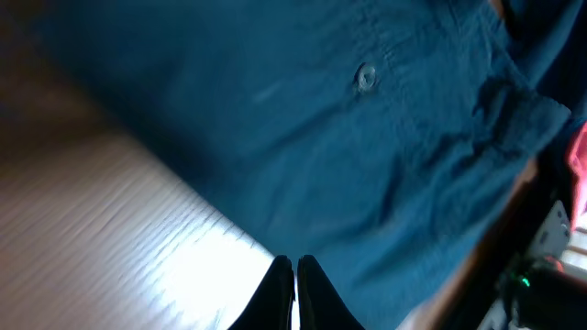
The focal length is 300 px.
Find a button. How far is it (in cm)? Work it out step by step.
Pixel: (365, 77)
Edge pixels: (365, 63), (365, 93)
Apparent size = 93 - 63 = 30 px
Physical size ≈ 1.9 cm
Distance from the camera = focal length * physical size / apparent size = 300 * 1.9 / 30 = 19.0 cm
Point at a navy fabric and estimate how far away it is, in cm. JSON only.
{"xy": [361, 178], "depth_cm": 20.9}
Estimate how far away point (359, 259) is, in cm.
21.3
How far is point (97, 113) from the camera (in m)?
0.14
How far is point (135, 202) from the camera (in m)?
0.15
